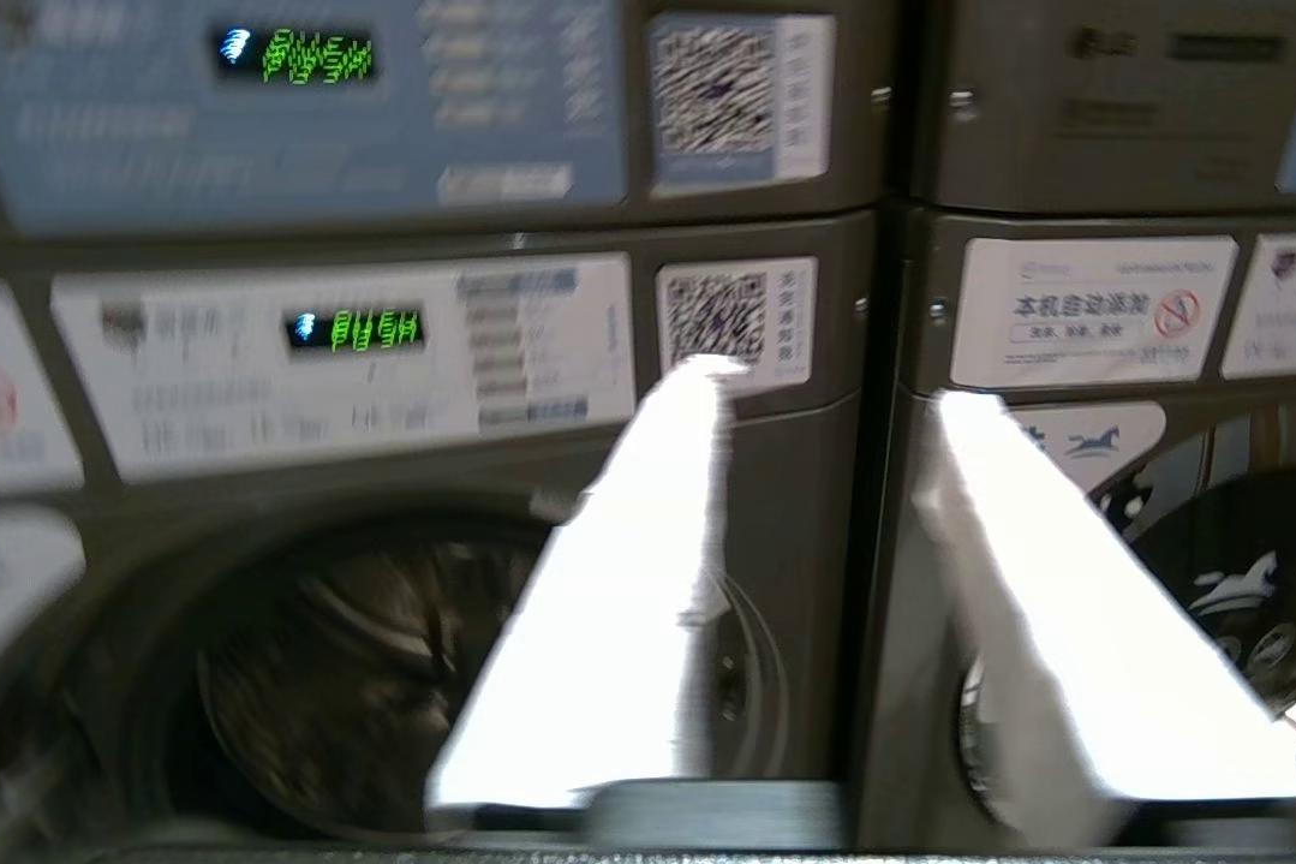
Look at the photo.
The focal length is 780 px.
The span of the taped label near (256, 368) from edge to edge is 11 centimetres.
